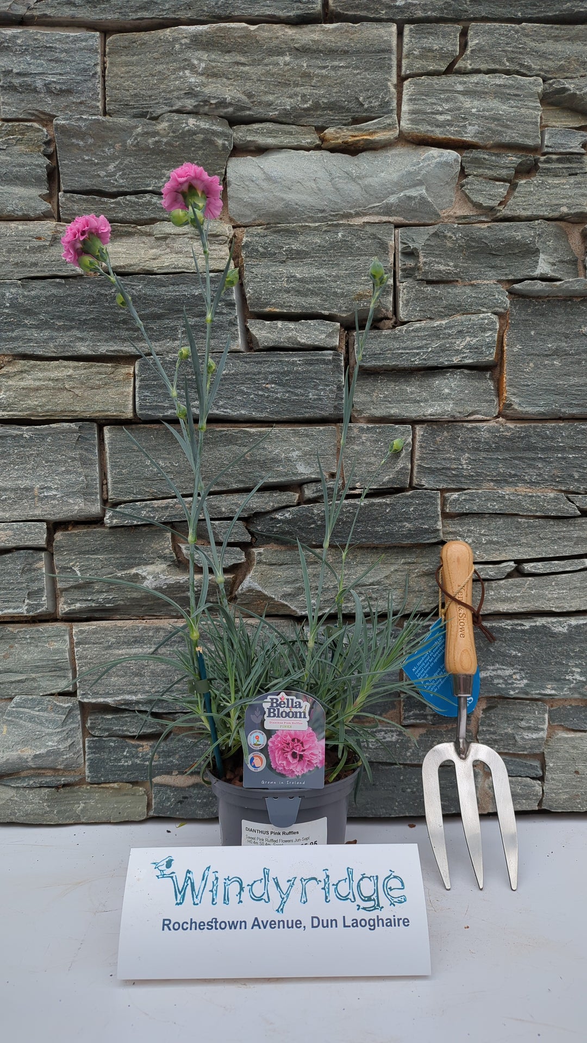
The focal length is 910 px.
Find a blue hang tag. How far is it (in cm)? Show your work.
Position in the image: (437, 675)
Edge pixels: (430, 627), (454, 716)
Apparent span = √((454 - 430)² + (716 - 627)²) = 92 px
Actual span ≈ 9.1 cm
Distance from the camera = focal length · actual span / apparent span = 910 · 9.1 / 92 = 90.0 cm
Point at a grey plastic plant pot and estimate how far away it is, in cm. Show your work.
Position in the image: (282, 808)
Edge pixels: (218, 810), (348, 805)
Apparent span = √((348 - 218)² + (810 - 805)²) = 130 px
Actual span ≈ 11.0 cm
Distance from the camera = focal length · actual span / apparent span = 910 · 11.0 / 130 = 77.0 cm
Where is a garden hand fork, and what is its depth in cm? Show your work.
Position in the image: (463, 749)
Edge pixels: (453, 542), (481, 886)
Apparent span = √((481 - 453)² + (886 - 542)²) = 345 px
Actual span ≈ 32.7 cm
Distance from the camera = focal length · actual span / apparent span = 910 · 32.7 / 345 = 86.3 cm
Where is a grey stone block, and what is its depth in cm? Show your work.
Position in the image: (261, 64)
Edge pixels: (106, 72), (395, 72)
Apparent span = 395 - 106 = 289 px
Actual span ≈ 28.4 cm
Distance from the camera = focal length · actual span / apparent span = 910 · 28.4 / 289 = 89.4 cm
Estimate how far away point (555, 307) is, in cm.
91.2
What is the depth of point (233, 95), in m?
0.893
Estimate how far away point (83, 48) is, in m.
0.891
